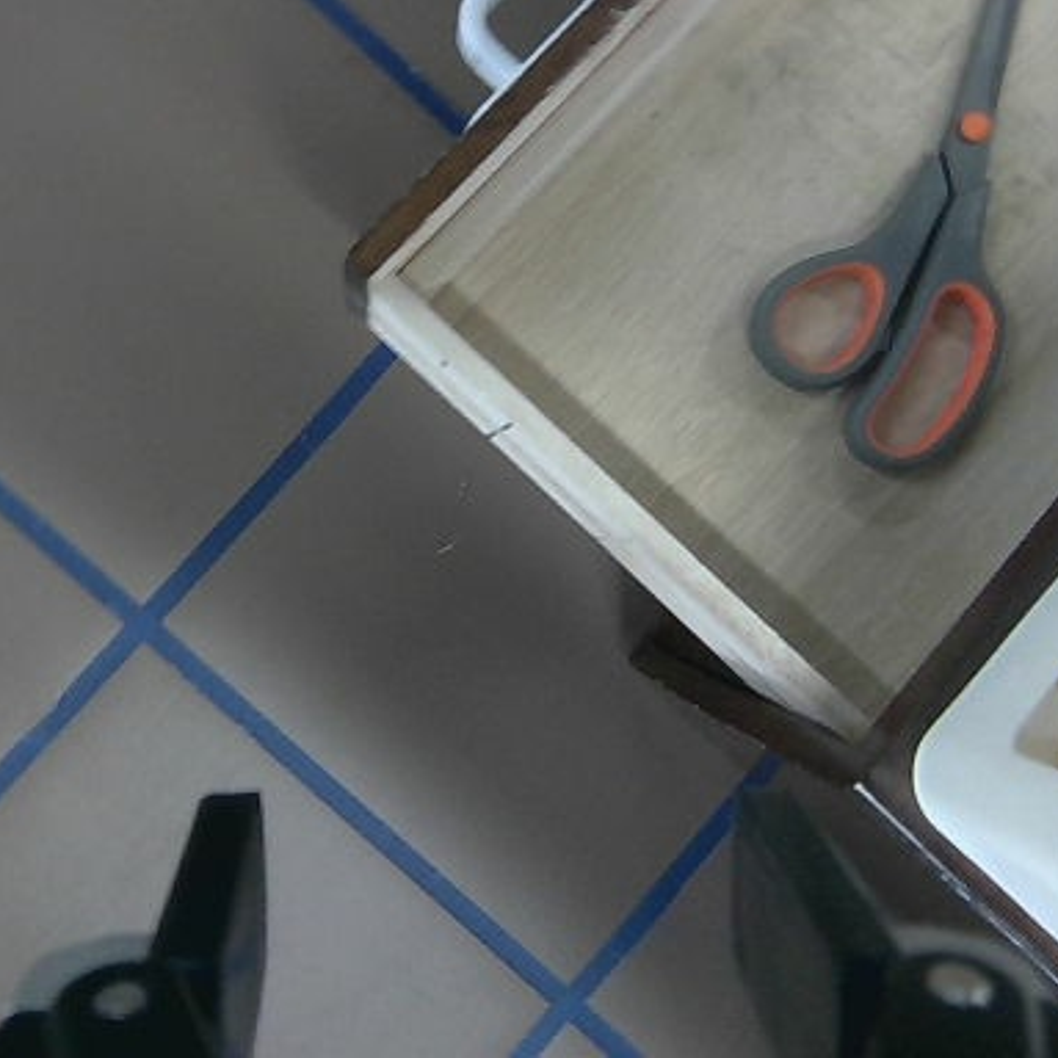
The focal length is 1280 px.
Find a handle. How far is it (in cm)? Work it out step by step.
Location: (915, 410)
Opposite edges: (907, 316), (998, 361)
Apparent size = sqrt((998 - 907)**2 + (361 - 316)**2) = 102 px
Actual size ~ 3.5 cm
Depth = focal length * actual size / apparent size = 1280 * 3.5 / 102 = 43.9 cm
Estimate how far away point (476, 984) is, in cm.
55.2
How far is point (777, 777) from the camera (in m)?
0.56
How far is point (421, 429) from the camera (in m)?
0.56
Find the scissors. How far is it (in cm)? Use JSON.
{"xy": [896, 313], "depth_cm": 44.6}
